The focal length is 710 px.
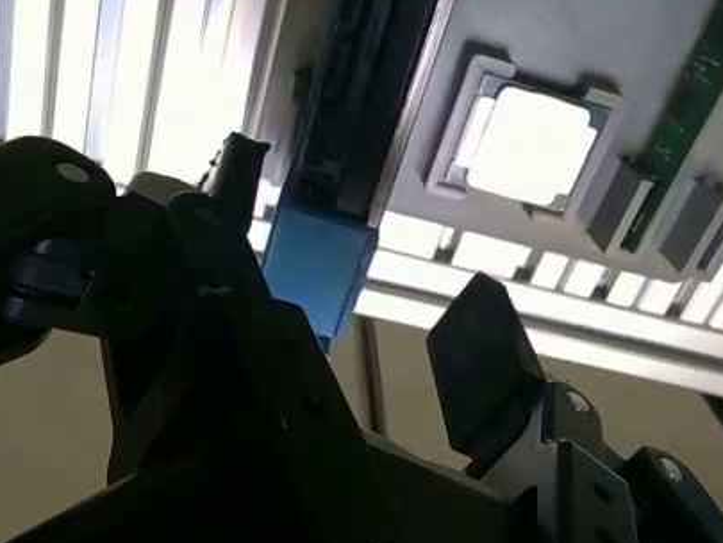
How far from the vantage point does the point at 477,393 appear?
135 millimetres

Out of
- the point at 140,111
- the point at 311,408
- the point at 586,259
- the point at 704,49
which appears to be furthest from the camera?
the point at 586,259

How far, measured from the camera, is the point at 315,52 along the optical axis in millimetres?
272

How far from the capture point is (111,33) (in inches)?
10.74

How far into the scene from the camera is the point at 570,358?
14.11 inches

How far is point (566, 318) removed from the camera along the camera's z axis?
350mm

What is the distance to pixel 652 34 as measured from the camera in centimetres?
27.2

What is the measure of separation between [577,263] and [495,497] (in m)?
0.250

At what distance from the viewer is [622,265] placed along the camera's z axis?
32.4cm

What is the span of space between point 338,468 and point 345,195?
0.072 metres

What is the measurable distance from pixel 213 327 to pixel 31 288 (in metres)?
0.027

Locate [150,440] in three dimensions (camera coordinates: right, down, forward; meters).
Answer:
(-0.028, 0.023, 0.094)

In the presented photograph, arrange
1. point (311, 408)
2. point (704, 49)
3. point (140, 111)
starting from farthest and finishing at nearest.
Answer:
1. point (140, 111)
2. point (704, 49)
3. point (311, 408)

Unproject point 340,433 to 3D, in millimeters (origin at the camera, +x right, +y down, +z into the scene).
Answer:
(-3, 19, 82)

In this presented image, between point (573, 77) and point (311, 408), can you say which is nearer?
point (311, 408)

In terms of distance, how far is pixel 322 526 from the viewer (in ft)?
0.222

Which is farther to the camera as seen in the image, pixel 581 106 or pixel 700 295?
pixel 700 295

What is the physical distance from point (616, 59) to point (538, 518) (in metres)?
0.230

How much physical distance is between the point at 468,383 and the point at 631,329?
0.240m

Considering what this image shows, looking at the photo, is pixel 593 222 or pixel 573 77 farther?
pixel 593 222

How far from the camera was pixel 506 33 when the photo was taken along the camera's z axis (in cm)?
27.0

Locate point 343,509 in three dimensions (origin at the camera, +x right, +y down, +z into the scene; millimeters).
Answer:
(-2, 24, 71)
